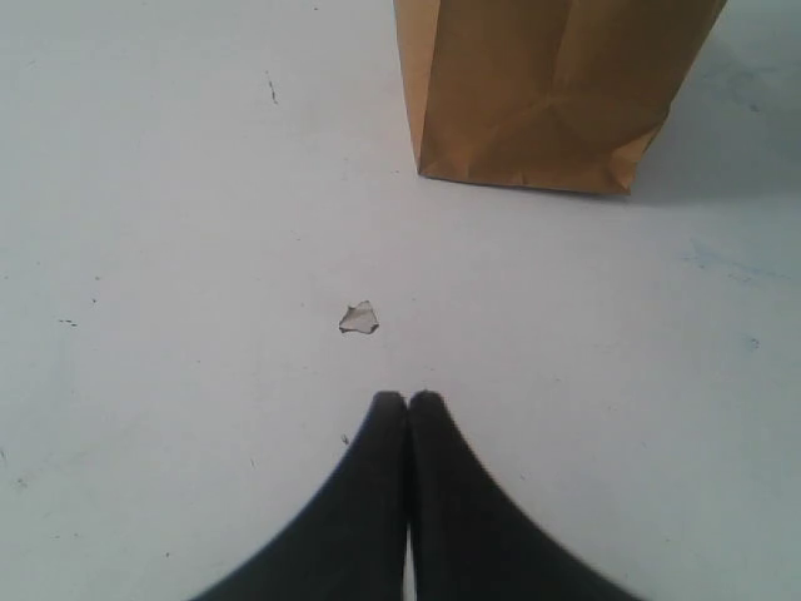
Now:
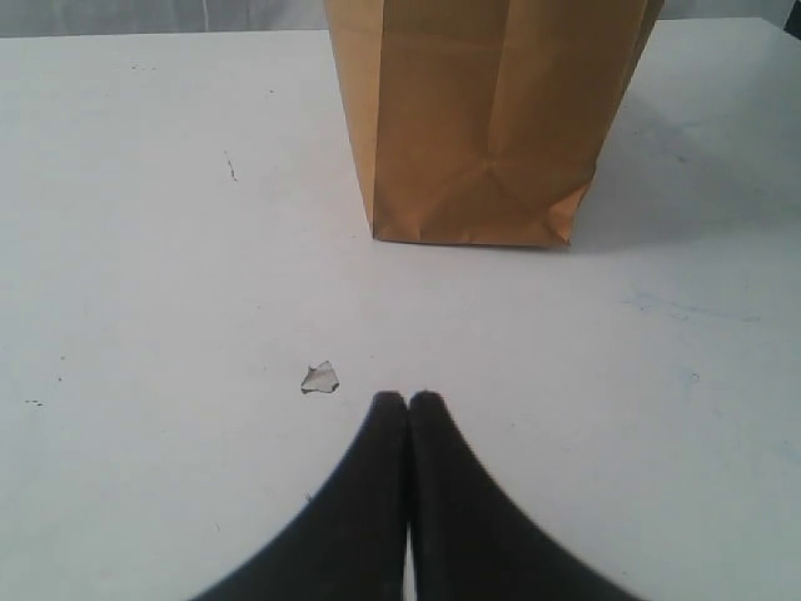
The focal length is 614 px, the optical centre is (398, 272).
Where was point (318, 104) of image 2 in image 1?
[365, 25]
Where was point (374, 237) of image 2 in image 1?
[420, 173]
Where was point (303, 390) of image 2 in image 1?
[341, 329]
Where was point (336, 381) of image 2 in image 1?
[375, 322]
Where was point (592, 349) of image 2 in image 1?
[646, 307]
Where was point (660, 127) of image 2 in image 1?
[733, 70]
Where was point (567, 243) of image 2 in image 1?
[627, 192]
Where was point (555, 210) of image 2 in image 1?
[617, 155]
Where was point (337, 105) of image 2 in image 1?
[385, 28]
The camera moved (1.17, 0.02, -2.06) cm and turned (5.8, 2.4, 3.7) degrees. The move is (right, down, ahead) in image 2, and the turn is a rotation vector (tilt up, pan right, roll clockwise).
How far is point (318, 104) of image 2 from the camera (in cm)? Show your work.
Match in image 1: (365, 25)
Lens distortion: small
With the camera's turn undone = (365, 25) rotated by (-5.8, -2.4, -3.7) degrees = (327, 97)
Shift in x = 327 - 318 = 9 px, too small to triangulate
Estimated depth ~ 58.8 cm
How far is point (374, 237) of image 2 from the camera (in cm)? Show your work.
Match in image 1: (420, 173)
Lens distortion: small
With the camera's turn undone = (420, 173) rotated by (-5.8, -2.4, -3.7) degrees = (390, 236)
Shift in x = 390 - 374 = 16 px
Pixels from centre = 390 - 398 = -8 px
Depth = (focal length * move right - pixels from centre * move ahead) / shift = (614 * 1.17 - (-8) * (-2.06)) / 16 = (718.38 - 16.48) / 16 = 701.9 / 16 = 43.9 cm
